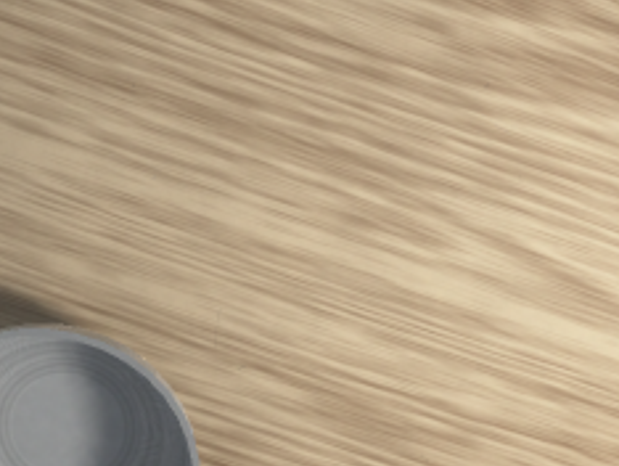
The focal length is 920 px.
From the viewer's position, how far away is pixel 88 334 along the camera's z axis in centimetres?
36.2

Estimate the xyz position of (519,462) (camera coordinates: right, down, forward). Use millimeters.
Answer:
(97, 106, 435)

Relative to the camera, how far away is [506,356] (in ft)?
1.382

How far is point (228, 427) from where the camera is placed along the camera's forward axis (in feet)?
1.393

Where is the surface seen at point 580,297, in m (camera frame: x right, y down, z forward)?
(0.121, 0.029, 0.416)

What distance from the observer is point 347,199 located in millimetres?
400

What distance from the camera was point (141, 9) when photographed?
37.7 centimetres

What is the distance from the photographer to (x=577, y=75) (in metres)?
0.391

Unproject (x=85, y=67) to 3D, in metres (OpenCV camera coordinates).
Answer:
(-0.094, -0.069, 0.382)

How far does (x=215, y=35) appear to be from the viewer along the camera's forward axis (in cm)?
38.0

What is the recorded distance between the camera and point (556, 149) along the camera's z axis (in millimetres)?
398

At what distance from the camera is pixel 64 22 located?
37.7 centimetres
